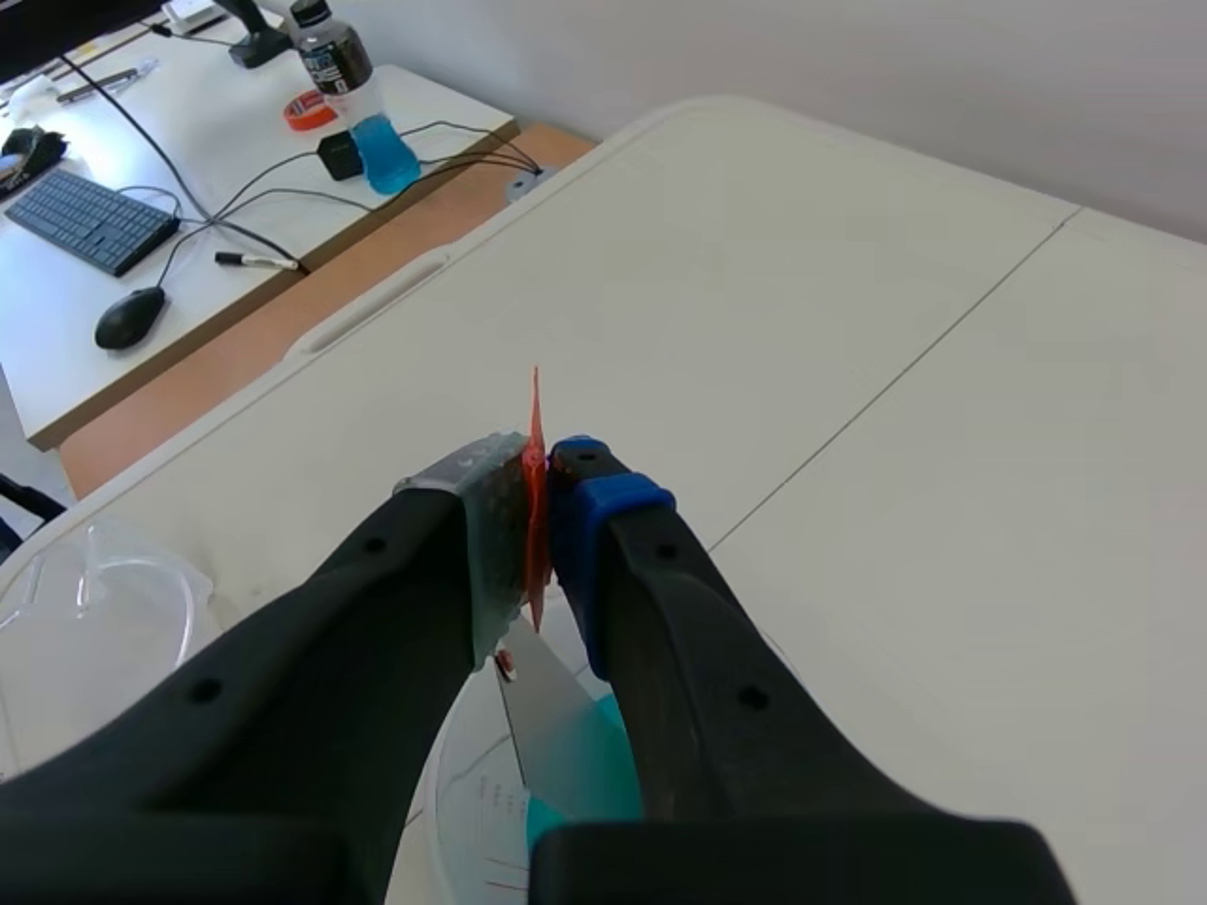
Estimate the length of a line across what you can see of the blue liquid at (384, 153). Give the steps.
Real size ≈ 5.7 cm
Endpoints: (364, 164), (405, 143)
Size in the image = √((405 - 364)² + (164 - 143)²) = 46 px
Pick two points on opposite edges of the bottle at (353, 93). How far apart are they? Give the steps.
Real size ≈ 5.7 cm
Endpoints: (331, 105), (374, 83)
Size in the image = √((374 - 331)² + (105 - 83)²) = 48 px
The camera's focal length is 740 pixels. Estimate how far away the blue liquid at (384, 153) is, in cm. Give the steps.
Depth = focal length · real size / size in the image = 740 · 5.7 / 46 = 91.7 cm
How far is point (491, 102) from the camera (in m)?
1.06
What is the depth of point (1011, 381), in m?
0.31
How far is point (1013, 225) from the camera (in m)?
0.36
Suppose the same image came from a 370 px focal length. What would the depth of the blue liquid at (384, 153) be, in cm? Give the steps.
Depth = focal length · real size / size in the image = 370 · 5.7 / 46 = 45.8 cm
